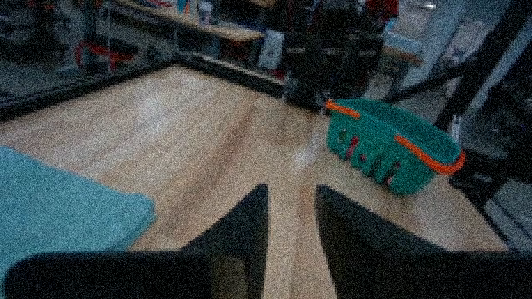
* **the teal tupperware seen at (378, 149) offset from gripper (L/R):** right by 175 millimetres
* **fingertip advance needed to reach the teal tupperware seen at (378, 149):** 329 millimetres
